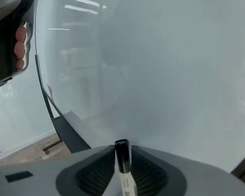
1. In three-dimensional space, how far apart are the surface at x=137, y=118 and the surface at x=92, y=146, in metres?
0.190 metres
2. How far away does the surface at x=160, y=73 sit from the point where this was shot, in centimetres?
7.7 centimetres
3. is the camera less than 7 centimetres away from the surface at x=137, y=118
no
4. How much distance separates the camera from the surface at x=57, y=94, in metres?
0.327 metres
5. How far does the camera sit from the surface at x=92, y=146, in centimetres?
23.4 centimetres
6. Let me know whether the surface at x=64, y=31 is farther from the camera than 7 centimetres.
yes
